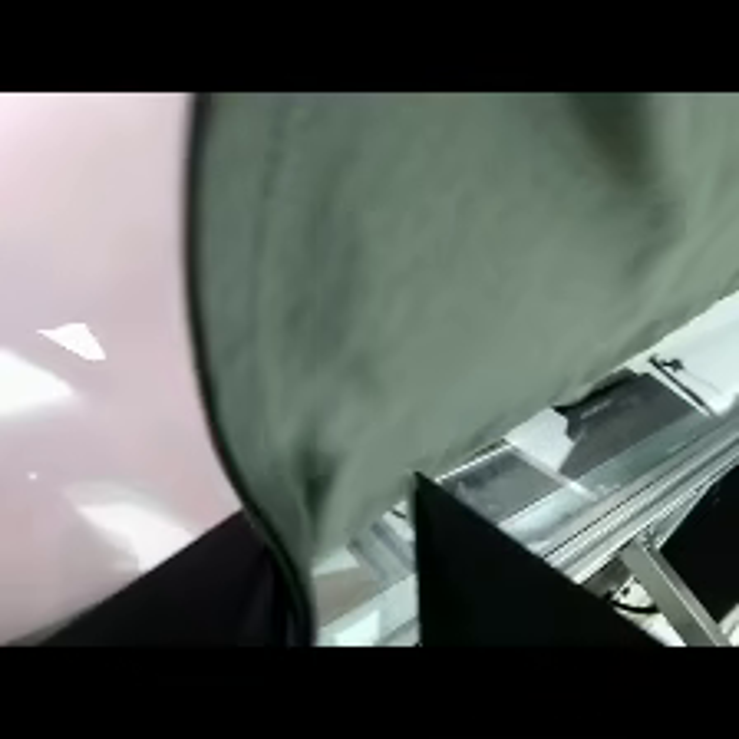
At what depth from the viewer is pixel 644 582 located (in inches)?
20.93

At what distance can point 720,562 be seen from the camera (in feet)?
2.084

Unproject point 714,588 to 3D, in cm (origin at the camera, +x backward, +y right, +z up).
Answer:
(-63.8, 29.7, -16.6)

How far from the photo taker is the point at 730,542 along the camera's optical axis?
24.85 inches

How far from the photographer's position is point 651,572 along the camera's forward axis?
529 millimetres

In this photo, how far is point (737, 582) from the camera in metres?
0.628

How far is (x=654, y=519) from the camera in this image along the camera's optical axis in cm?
53.1

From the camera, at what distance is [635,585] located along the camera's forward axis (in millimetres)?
546

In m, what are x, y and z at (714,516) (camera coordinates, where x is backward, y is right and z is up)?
(-0.642, 0.299, -0.109)

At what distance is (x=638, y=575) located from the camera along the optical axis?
1.754 ft

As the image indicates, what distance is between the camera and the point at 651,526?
531mm

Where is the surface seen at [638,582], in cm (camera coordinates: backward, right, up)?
(-54.1, 20.1, -13.7)
